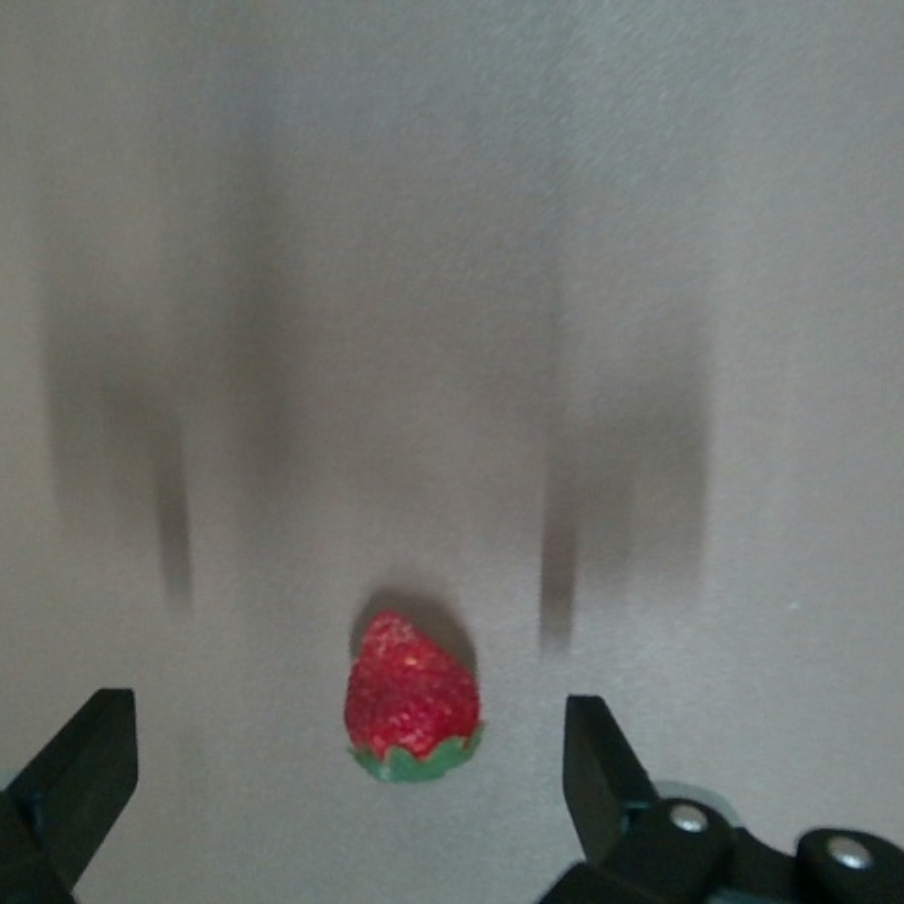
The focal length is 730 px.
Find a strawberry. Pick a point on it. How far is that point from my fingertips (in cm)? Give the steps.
Where the fingertips would meet: at (351, 736), depth: about 16.4 cm
Strawberry: at (413, 695), depth: about 15.6 cm
Forward = object depth - fingertip depth = 15.6 - 16.4 = -0.8 cm
Right of the fingertips: about 1.4 cm
Down from the fingertips: about -1.2 cm
Total distance = sqrt(forward^2 + right^2 + down^2) = sqrt((-0.8)^2 + 1.4^2 + (-1.2)^2) = 2.0 cm
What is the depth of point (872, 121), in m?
0.14
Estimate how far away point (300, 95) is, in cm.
15.6
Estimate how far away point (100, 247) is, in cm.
17.0
